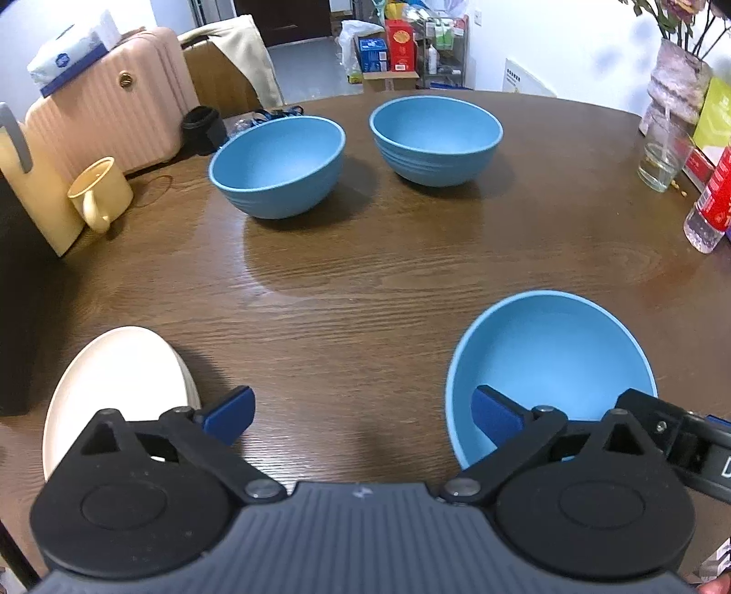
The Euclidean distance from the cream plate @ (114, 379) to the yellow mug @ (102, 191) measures 11.6 inches.
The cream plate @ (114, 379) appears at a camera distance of 10.0 inches.
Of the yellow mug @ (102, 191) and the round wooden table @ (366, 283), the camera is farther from the yellow mug.
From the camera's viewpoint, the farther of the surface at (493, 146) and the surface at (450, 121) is the surface at (450, 121).
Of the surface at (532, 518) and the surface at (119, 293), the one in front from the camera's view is the surface at (532, 518).
